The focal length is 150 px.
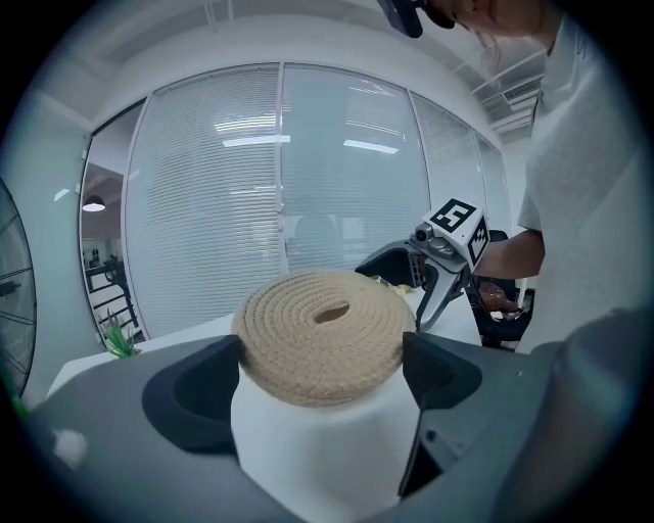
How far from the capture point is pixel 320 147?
795mm

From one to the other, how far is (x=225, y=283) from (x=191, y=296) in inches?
9.88

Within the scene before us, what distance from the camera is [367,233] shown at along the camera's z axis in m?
0.938

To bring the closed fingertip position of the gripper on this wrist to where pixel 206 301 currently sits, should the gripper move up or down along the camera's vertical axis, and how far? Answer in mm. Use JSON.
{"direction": "down", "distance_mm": 189}

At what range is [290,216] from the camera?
81.4 cm

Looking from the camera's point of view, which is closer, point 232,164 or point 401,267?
point 401,267

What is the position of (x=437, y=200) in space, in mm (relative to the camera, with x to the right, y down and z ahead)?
(899, -493, 1053)

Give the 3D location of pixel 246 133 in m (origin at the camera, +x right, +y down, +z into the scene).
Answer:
(-0.471, -0.747, 0.682)

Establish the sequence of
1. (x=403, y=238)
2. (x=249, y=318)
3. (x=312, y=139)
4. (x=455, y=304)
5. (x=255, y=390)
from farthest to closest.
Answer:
(x=403, y=238) > (x=312, y=139) > (x=455, y=304) > (x=255, y=390) > (x=249, y=318)

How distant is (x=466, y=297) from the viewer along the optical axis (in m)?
0.418

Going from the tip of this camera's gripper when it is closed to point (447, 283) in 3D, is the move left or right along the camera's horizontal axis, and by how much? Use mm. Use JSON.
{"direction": "right", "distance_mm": 135}

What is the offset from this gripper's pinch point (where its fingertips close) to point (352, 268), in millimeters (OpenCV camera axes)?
(143, -9, 835)

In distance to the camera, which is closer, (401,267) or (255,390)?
(255,390)

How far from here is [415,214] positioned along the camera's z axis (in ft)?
3.315

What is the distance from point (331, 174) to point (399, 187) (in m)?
0.485

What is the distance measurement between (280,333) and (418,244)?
0.227m

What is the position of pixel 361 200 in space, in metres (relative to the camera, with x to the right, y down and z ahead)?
(0.207, -0.372, 0.899)

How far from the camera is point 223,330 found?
340 millimetres

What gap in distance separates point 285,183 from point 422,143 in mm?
1143

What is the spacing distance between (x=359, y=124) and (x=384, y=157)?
0.292 meters

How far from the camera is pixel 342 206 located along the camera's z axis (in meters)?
0.878

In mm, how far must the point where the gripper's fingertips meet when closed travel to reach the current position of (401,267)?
198

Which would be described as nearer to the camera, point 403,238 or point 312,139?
point 312,139

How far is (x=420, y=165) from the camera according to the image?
0.976 metres

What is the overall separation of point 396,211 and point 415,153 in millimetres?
538

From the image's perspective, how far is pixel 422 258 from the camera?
0.717 ft

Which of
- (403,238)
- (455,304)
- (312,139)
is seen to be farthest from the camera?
(403,238)
